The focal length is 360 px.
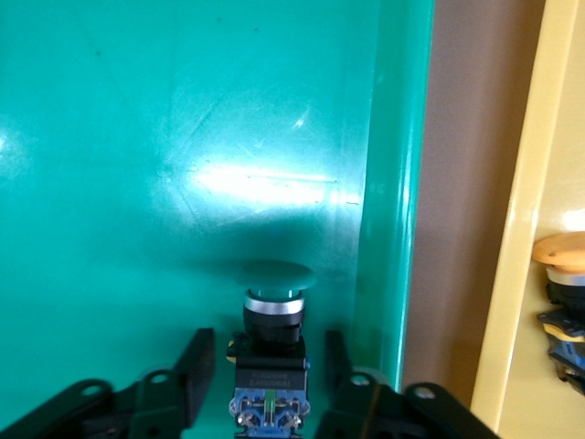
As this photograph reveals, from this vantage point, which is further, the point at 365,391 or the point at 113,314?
the point at 113,314

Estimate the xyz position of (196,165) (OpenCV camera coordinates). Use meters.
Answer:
(-0.052, -0.029, 0.187)

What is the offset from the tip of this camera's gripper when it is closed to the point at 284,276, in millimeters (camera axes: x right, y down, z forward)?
(6, -33, 3)

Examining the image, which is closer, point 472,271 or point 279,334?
point 279,334

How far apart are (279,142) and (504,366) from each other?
0.156m

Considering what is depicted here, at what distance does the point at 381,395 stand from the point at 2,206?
20.6cm

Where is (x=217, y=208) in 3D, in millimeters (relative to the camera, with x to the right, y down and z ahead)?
(-41, -6, 187)

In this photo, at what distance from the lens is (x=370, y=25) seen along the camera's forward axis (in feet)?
0.610

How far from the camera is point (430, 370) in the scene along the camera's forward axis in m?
0.192

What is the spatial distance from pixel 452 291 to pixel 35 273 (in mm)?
223

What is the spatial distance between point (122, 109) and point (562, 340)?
0.257 meters

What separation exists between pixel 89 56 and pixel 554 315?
0.278 meters

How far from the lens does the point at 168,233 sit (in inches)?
7.37

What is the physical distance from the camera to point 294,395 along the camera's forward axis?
0.160 metres

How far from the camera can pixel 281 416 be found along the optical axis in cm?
16.1

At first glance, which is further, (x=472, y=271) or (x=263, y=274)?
(x=472, y=271)

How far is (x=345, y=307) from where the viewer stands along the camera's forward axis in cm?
19.1

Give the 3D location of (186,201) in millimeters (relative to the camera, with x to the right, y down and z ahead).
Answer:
(-58, -10, 187)

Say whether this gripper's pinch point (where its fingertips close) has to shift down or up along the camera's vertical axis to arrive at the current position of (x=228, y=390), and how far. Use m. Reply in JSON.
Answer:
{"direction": "down", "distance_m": 0.032}

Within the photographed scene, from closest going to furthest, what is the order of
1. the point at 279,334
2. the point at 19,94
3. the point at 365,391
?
the point at 365,391 < the point at 279,334 < the point at 19,94

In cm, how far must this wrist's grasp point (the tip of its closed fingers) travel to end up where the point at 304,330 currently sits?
3.2

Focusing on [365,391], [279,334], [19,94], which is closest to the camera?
[365,391]

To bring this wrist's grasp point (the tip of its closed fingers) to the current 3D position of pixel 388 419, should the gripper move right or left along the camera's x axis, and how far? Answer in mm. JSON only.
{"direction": "right", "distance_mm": 38}

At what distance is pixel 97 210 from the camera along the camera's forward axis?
186 mm

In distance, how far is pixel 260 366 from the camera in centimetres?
16.0

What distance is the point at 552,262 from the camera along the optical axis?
17.4 cm

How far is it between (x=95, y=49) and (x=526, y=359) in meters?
0.284
